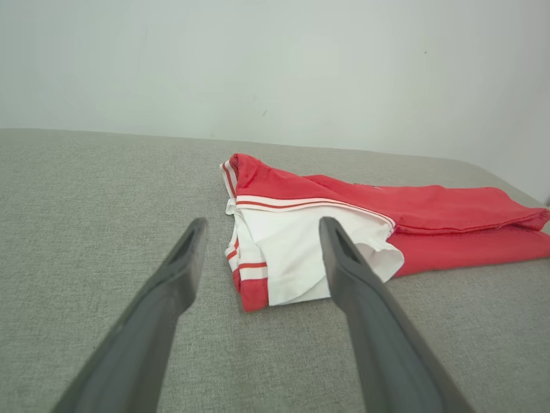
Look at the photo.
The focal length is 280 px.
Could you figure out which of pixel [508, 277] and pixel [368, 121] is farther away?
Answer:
Pixel [368, 121]
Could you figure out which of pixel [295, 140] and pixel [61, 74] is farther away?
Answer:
Pixel [295, 140]
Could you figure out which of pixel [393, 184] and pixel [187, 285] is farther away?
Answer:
Pixel [393, 184]
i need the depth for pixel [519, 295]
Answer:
29.0 cm
